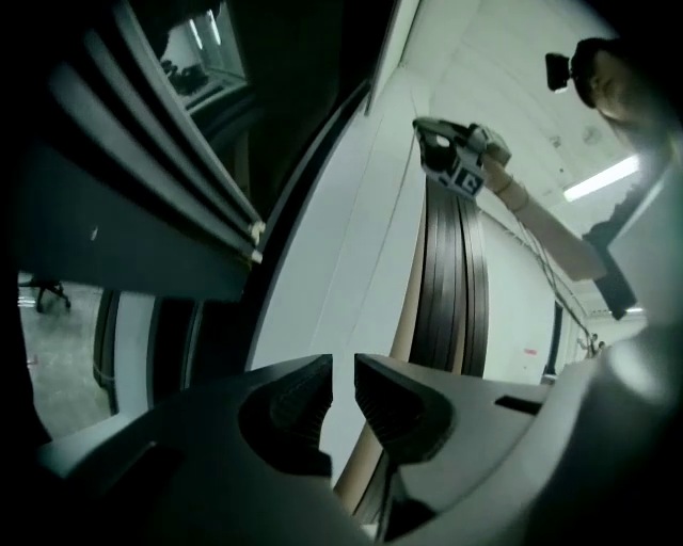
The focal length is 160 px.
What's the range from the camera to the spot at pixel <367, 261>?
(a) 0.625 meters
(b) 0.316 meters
b
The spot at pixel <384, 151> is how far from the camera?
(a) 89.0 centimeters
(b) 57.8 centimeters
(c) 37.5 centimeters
c
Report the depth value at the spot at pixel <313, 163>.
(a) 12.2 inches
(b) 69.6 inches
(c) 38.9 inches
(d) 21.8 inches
a
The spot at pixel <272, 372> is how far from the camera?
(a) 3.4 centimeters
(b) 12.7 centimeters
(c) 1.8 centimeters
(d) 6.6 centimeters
d
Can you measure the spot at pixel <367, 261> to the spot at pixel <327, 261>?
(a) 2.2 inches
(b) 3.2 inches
b
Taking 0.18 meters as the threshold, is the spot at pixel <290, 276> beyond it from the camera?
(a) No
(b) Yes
b
